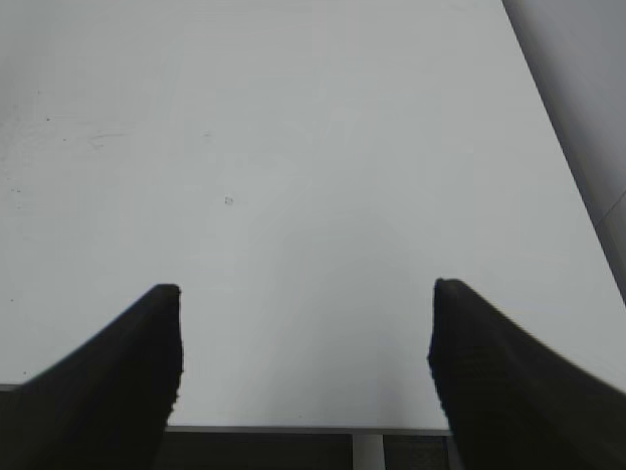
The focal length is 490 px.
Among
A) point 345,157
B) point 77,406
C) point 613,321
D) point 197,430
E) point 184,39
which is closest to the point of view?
point 77,406

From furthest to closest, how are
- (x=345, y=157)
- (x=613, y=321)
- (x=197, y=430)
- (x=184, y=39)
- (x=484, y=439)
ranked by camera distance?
1. (x=184, y=39)
2. (x=345, y=157)
3. (x=613, y=321)
4. (x=197, y=430)
5. (x=484, y=439)

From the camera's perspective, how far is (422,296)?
1.225 ft

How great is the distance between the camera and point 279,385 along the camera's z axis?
334 millimetres

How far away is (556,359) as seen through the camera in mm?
85

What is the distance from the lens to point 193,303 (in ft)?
1.20

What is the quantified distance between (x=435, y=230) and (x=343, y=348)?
0.422 ft

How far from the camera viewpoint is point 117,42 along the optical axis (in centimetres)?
53.2

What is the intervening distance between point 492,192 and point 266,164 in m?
0.20

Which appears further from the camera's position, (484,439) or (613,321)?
(613,321)

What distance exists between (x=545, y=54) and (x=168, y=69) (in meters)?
0.41

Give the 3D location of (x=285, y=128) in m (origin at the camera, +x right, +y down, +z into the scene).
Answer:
(-0.026, -0.102, 0.468)

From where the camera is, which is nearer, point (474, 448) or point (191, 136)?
point (474, 448)

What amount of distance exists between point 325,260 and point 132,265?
0.15 meters

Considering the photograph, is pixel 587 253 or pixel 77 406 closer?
pixel 77 406

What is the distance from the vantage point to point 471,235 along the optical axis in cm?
40.6

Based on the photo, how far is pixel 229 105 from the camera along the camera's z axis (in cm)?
48.4

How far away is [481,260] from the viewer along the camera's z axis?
0.39 meters

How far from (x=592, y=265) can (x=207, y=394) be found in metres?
0.31

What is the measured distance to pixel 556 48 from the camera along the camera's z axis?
1.719 ft

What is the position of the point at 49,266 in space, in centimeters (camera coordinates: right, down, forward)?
(-20.0, 2.3, 37.9)

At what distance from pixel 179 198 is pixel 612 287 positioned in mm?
351

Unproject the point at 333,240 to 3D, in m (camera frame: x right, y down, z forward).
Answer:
(0.016, 0.004, 0.399)
